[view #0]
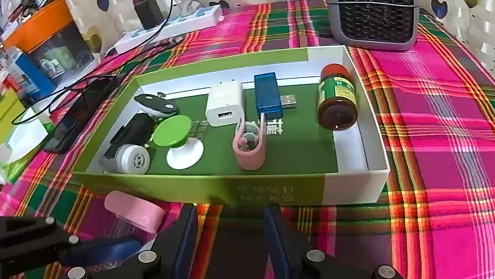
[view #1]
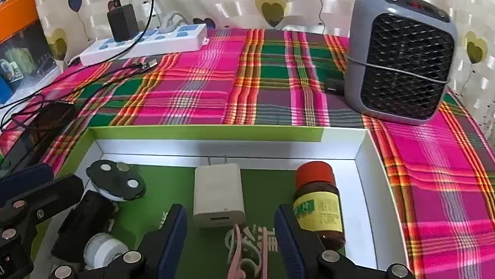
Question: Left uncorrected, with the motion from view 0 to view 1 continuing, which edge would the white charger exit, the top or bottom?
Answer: Bottom.

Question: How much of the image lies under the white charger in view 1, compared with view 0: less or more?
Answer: Less.

